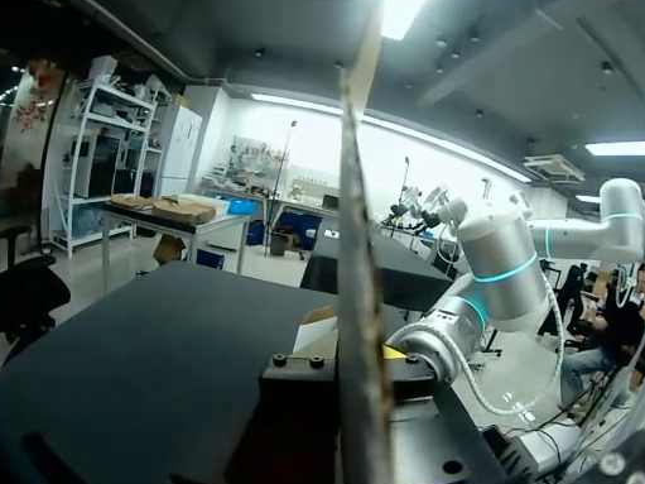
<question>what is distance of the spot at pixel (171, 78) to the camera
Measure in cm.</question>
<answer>Roughly 343.2 cm from the viewpoint.</answer>
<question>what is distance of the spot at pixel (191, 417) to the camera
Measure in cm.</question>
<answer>Roughly 24.3 cm from the viewpoint.</answer>
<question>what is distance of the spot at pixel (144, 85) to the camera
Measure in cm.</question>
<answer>Roughly 234.1 cm from the viewpoint.</answer>
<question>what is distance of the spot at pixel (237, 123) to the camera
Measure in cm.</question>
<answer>Roughly 450.0 cm from the viewpoint.</answer>
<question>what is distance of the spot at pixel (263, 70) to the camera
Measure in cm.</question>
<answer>Roughly 391.0 cm from the viewpoint.</answer>
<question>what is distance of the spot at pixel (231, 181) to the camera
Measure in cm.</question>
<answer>Roughly 447.9 cm from the viewpoint.</answer>
